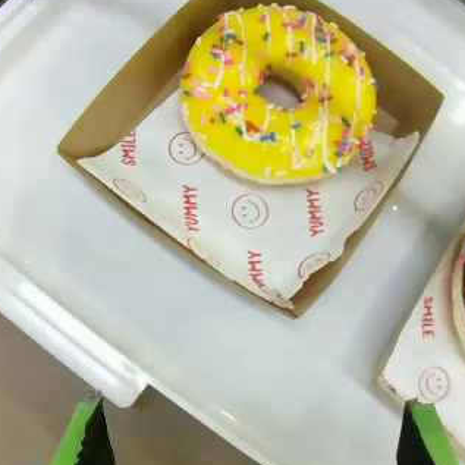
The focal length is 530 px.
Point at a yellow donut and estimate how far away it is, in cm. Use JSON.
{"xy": [269, 143], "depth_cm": 23.0}
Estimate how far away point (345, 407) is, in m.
0.240
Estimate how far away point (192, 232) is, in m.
0.242
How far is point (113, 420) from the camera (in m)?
0.238
